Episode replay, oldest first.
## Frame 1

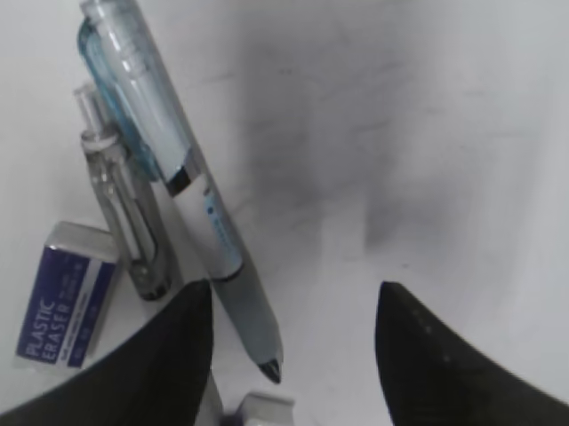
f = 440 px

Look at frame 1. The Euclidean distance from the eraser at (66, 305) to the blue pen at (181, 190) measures 0.054m.
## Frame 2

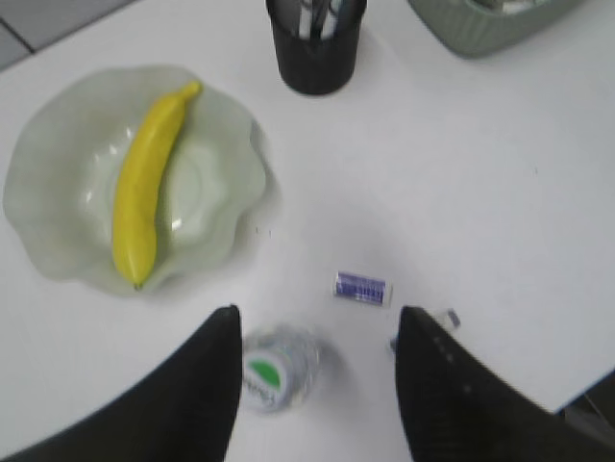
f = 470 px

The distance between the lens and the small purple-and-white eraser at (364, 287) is 0.425m.
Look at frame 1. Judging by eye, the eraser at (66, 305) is 0.139m from the camera.
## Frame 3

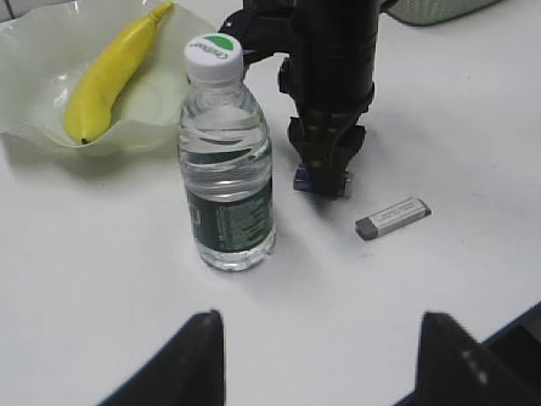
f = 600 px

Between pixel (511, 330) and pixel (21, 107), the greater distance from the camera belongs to pixel (21, 107).
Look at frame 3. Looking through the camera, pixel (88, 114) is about 0.491m away.
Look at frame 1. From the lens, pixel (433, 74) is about 0.132m away.
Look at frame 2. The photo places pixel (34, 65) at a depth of 0.486m.
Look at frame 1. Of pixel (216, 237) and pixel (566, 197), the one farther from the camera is pixel (566, 197).
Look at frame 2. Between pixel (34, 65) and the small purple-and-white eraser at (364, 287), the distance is 0.399m.
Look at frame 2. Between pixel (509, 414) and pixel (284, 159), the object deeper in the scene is pixel (284, 159).
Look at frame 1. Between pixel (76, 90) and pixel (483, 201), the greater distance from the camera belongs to pixel (483, 201).
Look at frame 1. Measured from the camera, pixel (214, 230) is 0.137m away.
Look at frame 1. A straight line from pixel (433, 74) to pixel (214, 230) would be 0.082m long.
